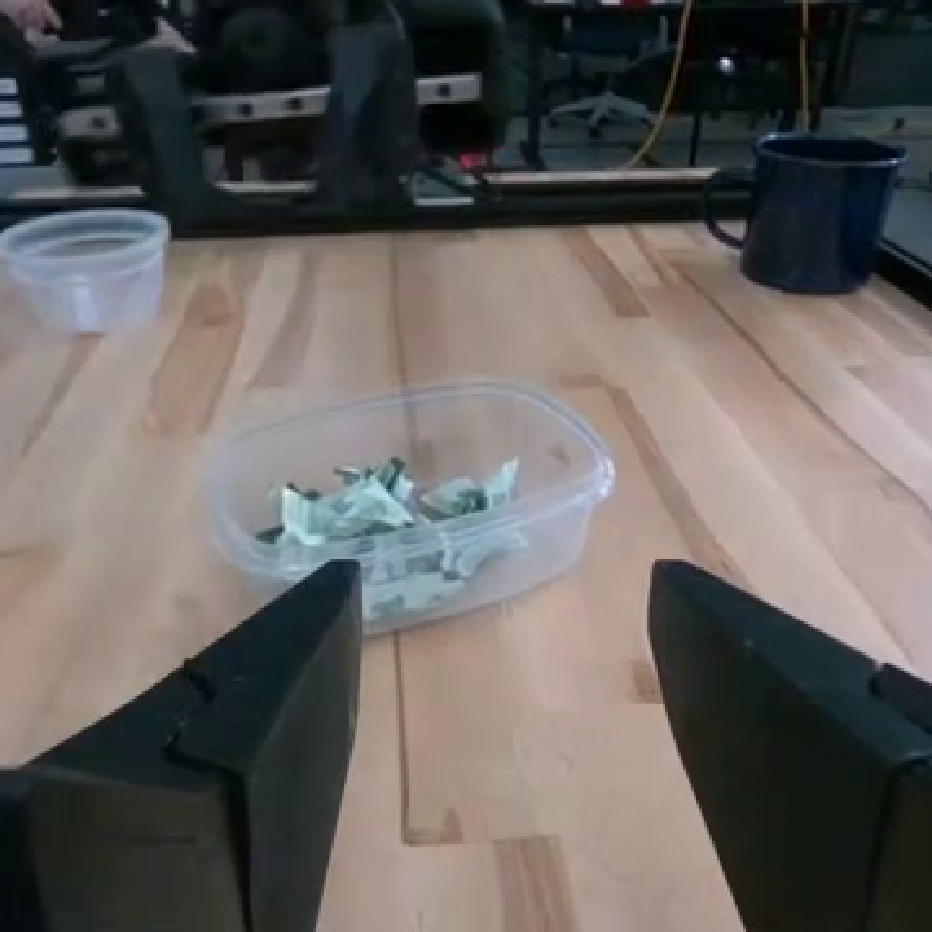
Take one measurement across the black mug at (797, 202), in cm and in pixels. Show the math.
Physical size: about 11.1 cm
Opposite edges: (779, 289), (812, 134)
Size in the image = sqrt((812 - 779)^2 + (289 - 134)^2) = 158 px
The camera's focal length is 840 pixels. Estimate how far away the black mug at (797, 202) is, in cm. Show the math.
Distance = focal length * physical size / size in the image = 840 * 11.1 / 158 = 59.0 cm
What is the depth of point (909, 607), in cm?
30.9
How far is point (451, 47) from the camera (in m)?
0.326
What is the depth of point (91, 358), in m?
0.499
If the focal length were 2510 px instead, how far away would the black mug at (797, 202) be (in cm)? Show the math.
Distance = focal length * physical size / size in the image = 2510 * 11.1 / 158 = 176.3 cm
